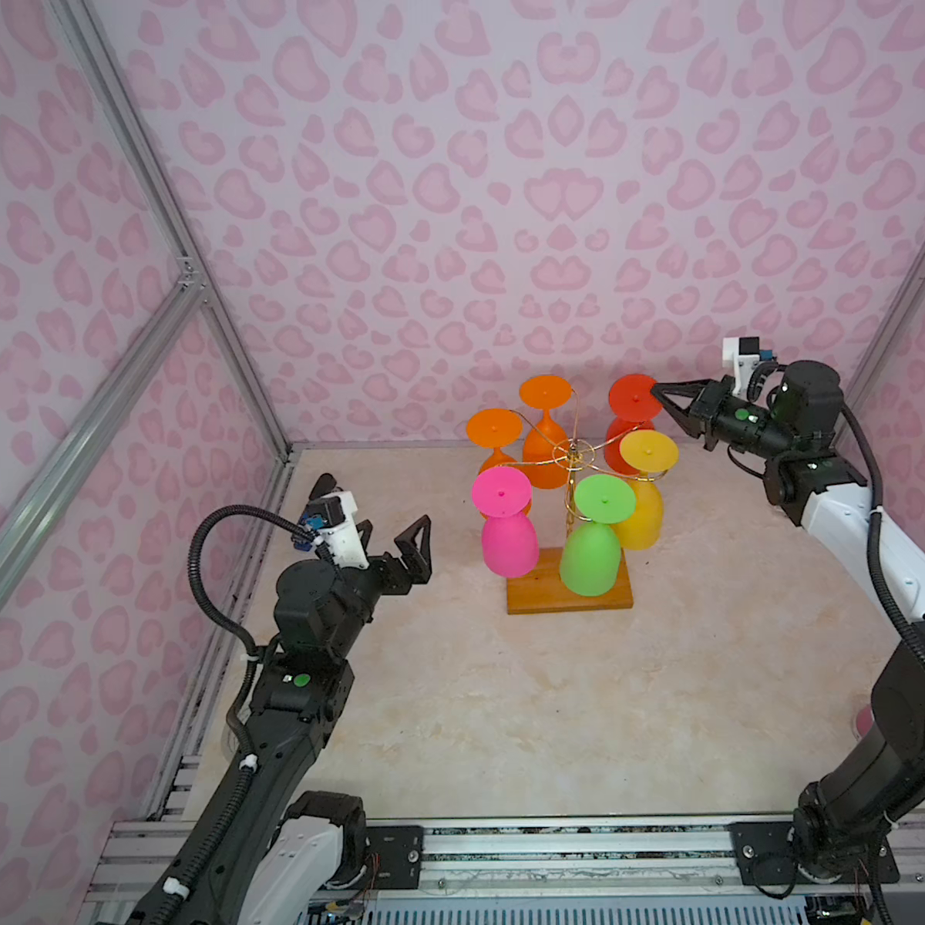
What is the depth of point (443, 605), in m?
0.995
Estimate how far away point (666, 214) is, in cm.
91.0
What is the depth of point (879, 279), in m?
0.985
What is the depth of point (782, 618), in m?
0.975
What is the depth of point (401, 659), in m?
0.935
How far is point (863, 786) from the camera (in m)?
0.587
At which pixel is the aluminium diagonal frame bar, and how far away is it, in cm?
(185, 298), 88.8 cm
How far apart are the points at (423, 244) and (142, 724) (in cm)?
84.8
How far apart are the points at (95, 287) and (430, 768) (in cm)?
79.2
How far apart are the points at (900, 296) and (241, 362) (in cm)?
118.1
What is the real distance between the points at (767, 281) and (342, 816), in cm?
101.4
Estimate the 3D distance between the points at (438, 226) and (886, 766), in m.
0.916
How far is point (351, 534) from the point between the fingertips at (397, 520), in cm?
11.1
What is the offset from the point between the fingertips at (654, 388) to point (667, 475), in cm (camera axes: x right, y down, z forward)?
0.6, 11.9, -5.1
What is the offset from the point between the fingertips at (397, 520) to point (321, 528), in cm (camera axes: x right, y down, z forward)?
-5.4, 0.2, -13.1
